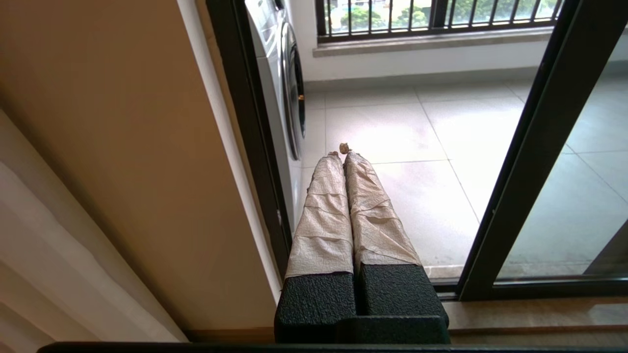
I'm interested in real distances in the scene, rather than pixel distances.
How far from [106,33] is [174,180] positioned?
250 millimetres

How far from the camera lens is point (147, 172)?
0.551 meters

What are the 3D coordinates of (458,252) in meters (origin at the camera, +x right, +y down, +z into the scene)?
(0.556, 0.264, 1.208)

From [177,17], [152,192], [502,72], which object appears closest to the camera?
[177,17]

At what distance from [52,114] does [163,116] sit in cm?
17.1

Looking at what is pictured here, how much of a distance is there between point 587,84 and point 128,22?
0.716m

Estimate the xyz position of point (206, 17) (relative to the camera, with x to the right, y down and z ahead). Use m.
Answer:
(-0.153, -0.238, 0.449)

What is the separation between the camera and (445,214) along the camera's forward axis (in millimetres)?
1345

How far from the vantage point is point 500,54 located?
2.103 m

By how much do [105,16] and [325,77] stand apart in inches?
75.83

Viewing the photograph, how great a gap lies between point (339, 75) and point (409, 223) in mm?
1278

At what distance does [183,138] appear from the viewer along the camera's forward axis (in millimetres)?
500

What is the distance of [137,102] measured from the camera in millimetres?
459

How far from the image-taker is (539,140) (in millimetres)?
617

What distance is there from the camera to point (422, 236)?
49.71 inches

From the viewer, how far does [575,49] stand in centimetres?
50.0

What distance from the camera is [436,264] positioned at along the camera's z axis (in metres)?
1.175

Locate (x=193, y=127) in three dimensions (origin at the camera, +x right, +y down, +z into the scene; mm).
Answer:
(-185, -85, 486)

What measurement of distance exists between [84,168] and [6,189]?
0.125m

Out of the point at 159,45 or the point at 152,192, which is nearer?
the point at 159,45

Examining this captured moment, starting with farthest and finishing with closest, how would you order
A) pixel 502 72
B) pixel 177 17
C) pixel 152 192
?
pixel 502 72, pixel 152 192, pixel 177 17

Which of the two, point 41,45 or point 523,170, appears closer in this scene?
point 41,45
